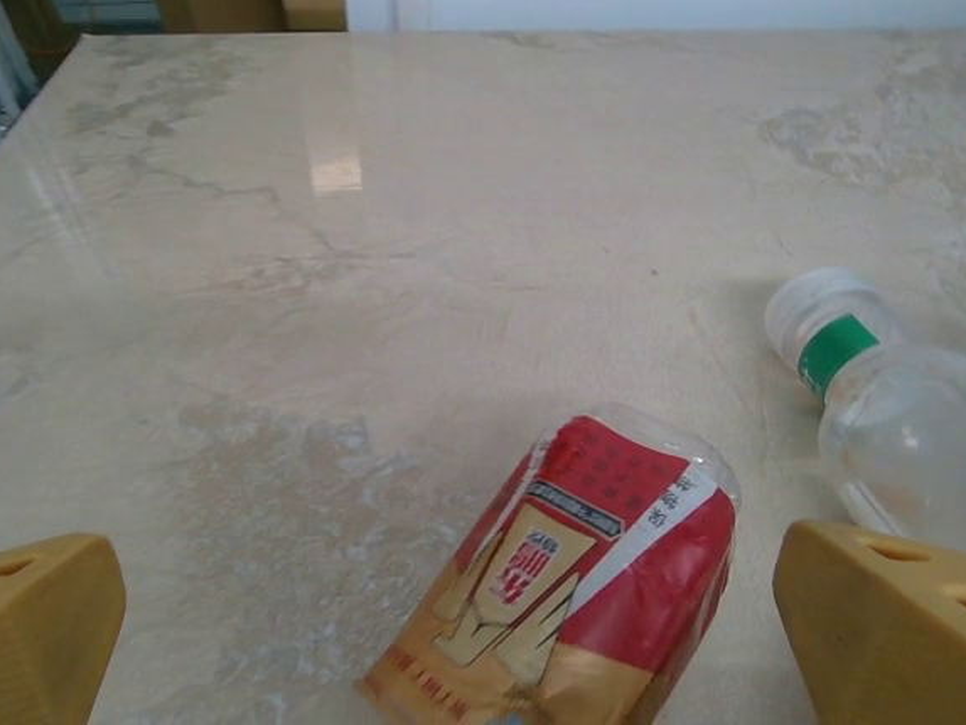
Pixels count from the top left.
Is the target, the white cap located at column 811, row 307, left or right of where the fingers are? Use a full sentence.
Relative to my fingers, the white cap located at column 811, row 307 is on my right.

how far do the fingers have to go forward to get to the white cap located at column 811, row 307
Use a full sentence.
In the pointing direction, the distance still to close between the jaws and the white cap located at column 811, row 307 is 5.9 in.

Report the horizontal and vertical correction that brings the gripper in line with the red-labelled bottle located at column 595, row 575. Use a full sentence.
The horizontal and vertical correction to target the red-labelled bottle located at column 595, row 575 is 1.3 in right and 1.7 in down.

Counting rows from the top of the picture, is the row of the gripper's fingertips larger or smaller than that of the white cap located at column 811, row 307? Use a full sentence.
The row number is larger for the gripper's fingertips.

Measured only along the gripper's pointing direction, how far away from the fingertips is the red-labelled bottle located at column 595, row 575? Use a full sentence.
The approach depth from the fingertips to the red-labelled bottle located at column 595, row 575 is about 1.4 in.

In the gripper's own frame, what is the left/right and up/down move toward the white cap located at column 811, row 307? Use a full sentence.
Aligning the claw with the white cap located at column 811, row 307 in the gripper's own frame takes 5.4 in right and 1.2 in down.

